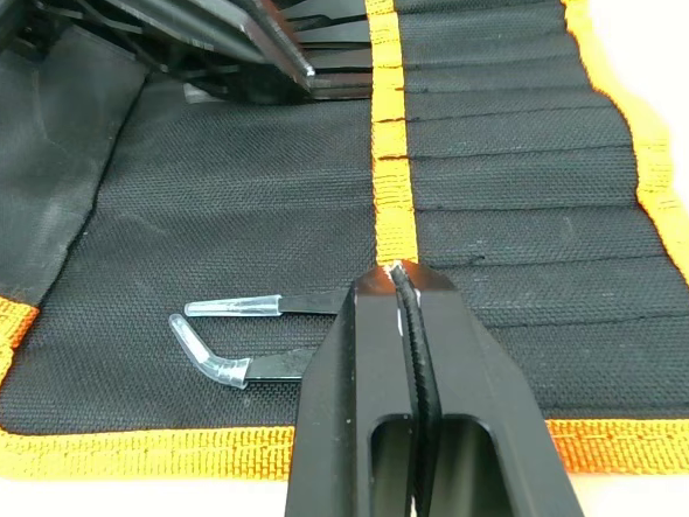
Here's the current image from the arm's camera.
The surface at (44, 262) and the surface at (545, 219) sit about 13.3 centimeters from each other.
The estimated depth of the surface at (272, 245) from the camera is 12.0 centimeters.
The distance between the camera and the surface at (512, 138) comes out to 12.5 centimeters.
